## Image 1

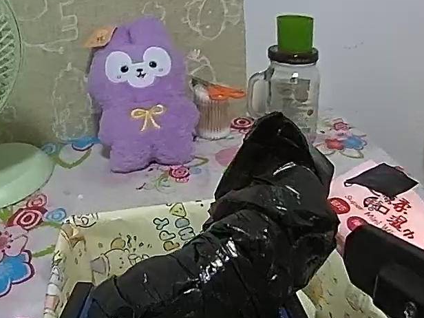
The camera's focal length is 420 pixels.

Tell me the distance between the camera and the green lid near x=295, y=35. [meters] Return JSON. {"value_m": 0.529}
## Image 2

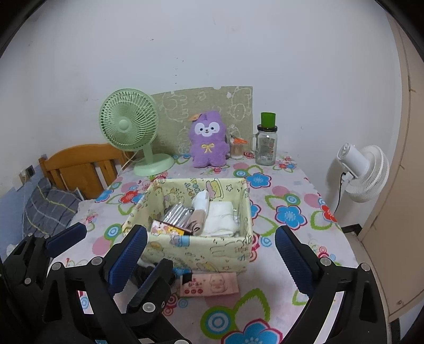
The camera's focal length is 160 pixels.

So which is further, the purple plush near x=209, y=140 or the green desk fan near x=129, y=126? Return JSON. {"value": "purple plush"}
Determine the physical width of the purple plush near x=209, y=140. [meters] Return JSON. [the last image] {"value_m": 0.128}
